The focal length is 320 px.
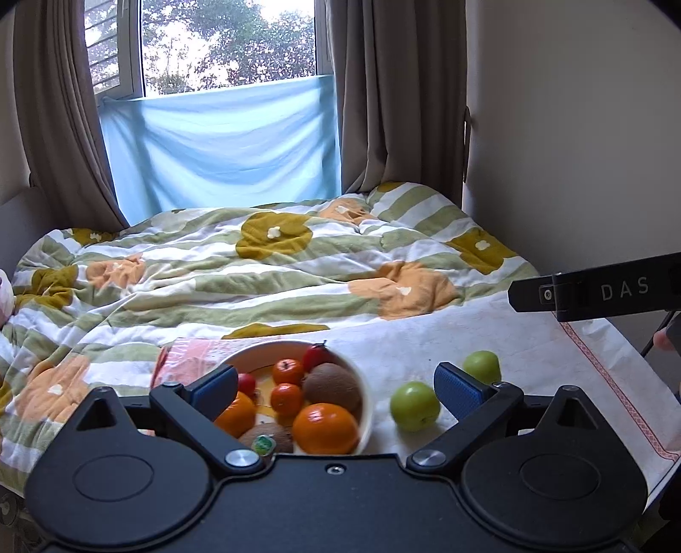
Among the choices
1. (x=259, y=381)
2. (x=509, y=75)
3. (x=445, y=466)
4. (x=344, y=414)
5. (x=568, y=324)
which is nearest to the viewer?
(x=445, y=466)

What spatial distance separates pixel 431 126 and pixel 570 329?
1.183 meters

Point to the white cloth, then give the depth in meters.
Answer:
(532, 353), 0.396 meters

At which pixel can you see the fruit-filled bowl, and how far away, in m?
(365, 396), 0.324 m

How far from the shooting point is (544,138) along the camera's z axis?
2.789 feet

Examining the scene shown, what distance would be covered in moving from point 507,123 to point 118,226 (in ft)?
5.935

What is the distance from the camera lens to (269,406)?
1.130 ft

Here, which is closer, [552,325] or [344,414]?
[344,414]

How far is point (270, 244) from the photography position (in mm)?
988

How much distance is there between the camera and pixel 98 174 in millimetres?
1072

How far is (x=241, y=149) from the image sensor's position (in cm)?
135.4

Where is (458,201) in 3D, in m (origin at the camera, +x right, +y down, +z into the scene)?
(0.623, -0.476, 1.477)

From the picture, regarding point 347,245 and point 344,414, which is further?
point 347,245

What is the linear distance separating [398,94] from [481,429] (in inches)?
52.76

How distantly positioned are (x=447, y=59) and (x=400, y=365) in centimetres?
141.3

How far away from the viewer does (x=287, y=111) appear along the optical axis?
51.16 inches

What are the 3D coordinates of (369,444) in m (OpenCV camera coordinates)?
(0.036, 0.157, 0.308)

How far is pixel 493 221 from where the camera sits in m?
1.283

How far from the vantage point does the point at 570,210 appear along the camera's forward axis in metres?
0.830
